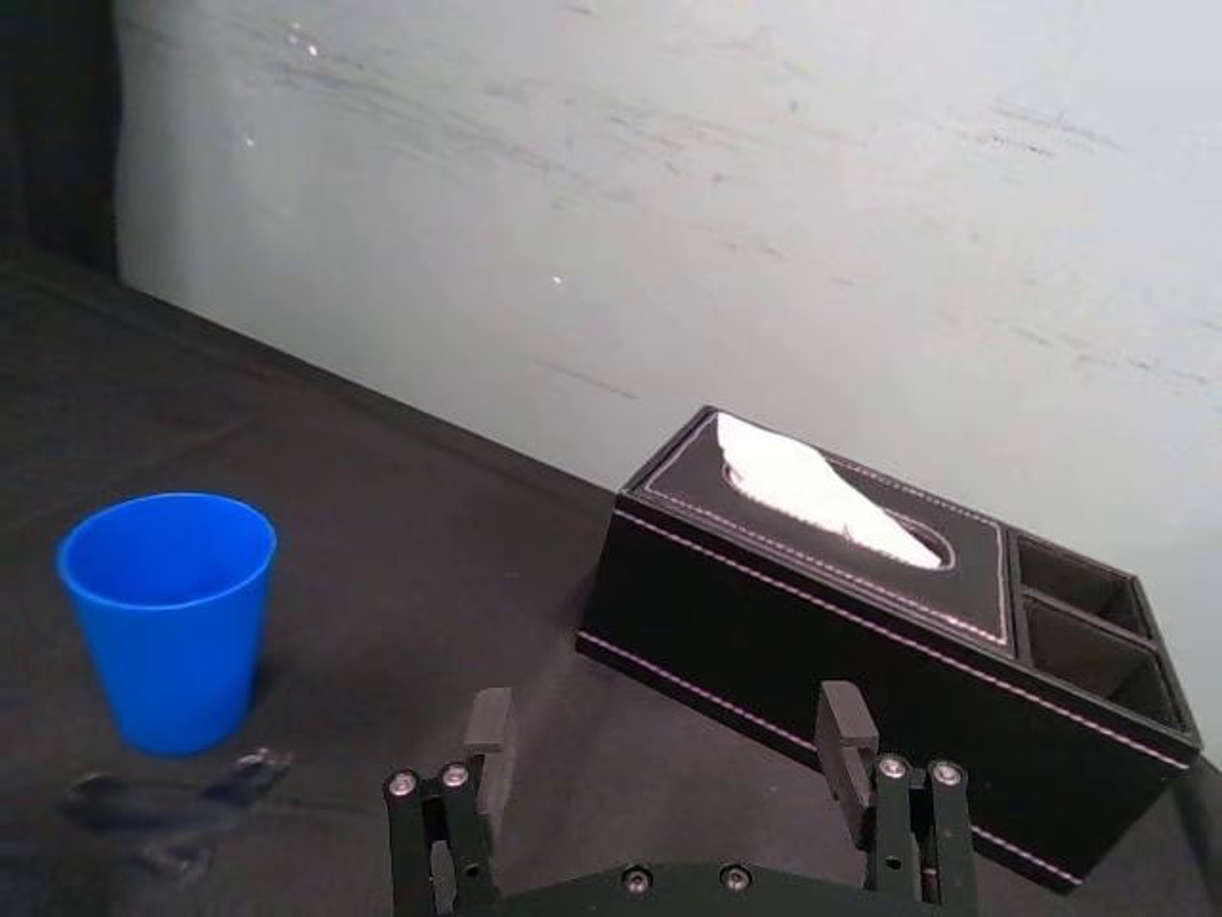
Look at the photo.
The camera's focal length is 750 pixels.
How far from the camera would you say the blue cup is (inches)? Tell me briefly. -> 11.2 inches.
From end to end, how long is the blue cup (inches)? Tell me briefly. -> Best guess, 3.7 inches.
